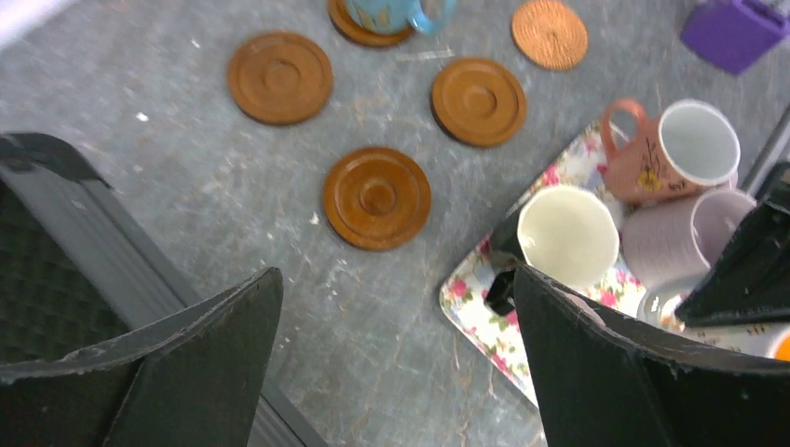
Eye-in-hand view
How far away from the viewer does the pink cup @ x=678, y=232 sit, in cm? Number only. 37
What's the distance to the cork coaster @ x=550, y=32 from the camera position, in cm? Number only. 49
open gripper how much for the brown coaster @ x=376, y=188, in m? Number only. 0.11
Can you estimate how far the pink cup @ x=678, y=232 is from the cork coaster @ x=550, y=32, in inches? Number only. 11
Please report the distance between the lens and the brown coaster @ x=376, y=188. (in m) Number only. 0.41
